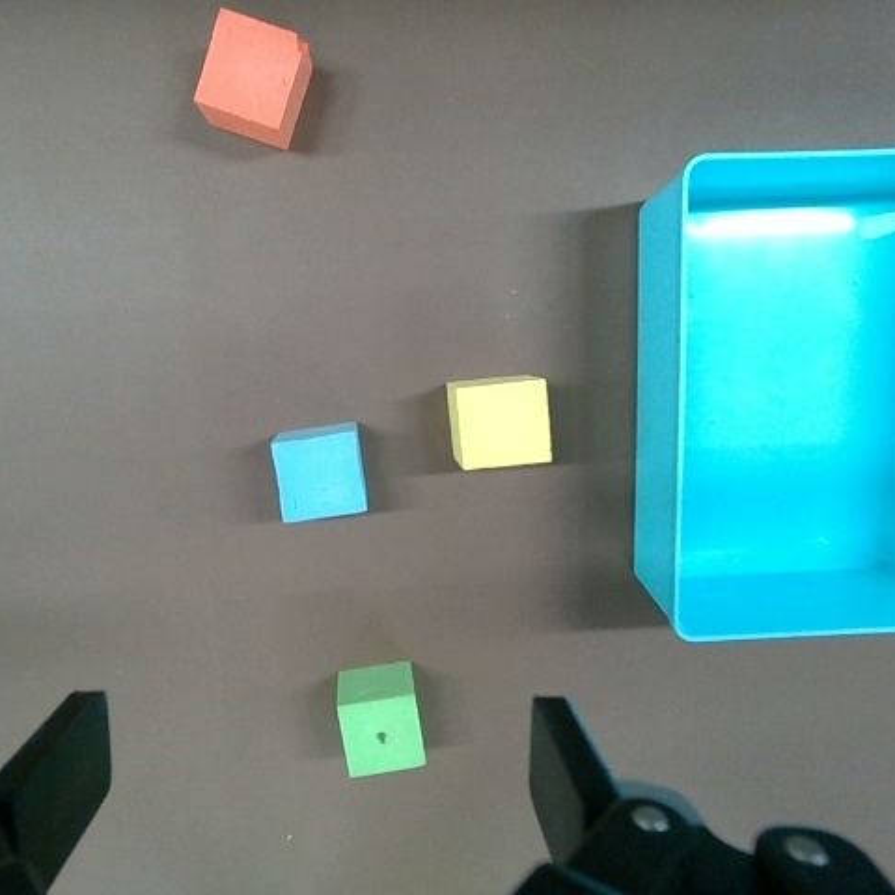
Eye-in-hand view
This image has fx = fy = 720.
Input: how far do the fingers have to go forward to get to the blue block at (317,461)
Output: 347 mm
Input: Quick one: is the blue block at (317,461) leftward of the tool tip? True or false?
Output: true
